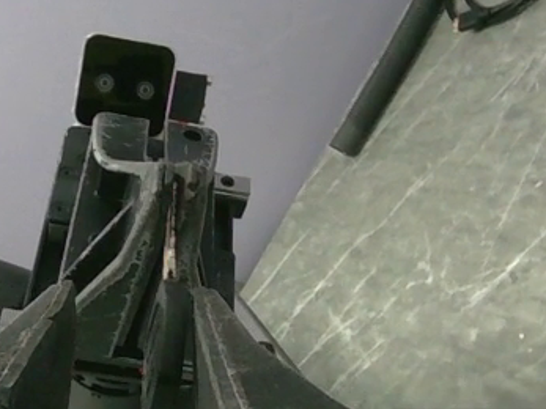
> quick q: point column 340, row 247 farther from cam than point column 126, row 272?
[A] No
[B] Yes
B
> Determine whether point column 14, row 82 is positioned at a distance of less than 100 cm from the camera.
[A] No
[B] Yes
B
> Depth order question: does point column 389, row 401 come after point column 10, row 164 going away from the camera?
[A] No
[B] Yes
A
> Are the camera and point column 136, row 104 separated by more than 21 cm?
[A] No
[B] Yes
B
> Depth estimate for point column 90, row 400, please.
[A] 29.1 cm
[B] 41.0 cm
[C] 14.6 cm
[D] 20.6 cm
A
